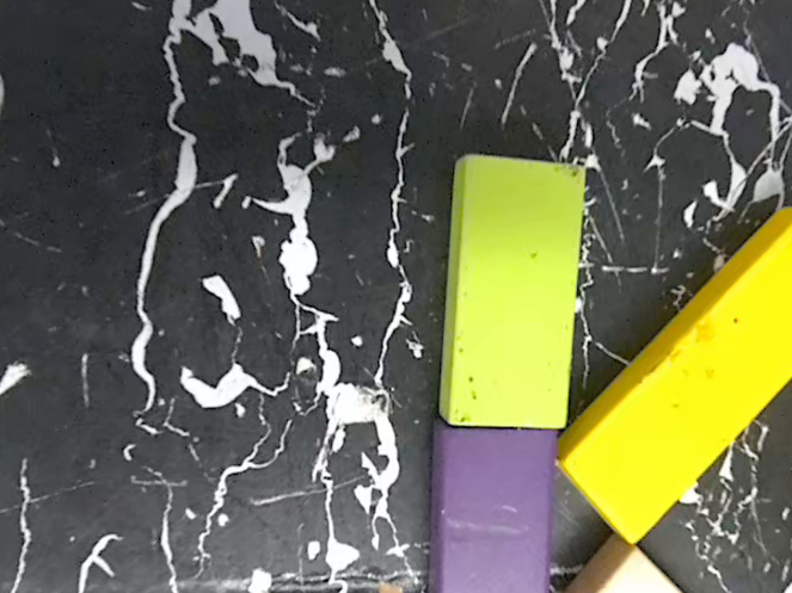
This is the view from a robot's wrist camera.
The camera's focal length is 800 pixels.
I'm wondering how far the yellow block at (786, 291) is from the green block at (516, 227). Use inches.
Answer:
2.9 inches or so.
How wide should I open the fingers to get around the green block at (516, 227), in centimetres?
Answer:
It measures about 3.1 centimetres.
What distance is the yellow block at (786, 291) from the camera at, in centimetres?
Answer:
20.9 centimetres, roughly.
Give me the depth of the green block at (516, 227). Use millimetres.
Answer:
The camera is 191 millimetres from the green block at (516, 227).
